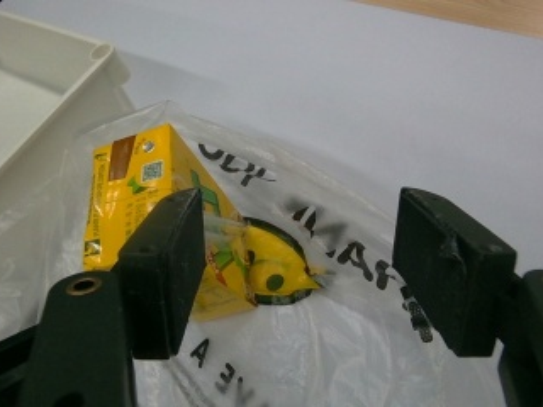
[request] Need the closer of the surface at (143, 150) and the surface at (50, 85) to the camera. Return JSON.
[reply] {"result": "surface at (143, 150)"}
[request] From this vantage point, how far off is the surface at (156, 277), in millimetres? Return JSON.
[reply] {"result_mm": 70}
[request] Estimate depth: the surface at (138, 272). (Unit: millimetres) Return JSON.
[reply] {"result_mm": 70}
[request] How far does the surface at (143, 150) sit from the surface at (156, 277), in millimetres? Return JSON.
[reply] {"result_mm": 107}
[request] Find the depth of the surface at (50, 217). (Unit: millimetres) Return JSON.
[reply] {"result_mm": 248}
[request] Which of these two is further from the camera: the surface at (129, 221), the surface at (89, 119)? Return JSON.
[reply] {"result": "surface at (89, 119)"}
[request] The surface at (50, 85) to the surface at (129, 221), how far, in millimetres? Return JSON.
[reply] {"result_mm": 320}
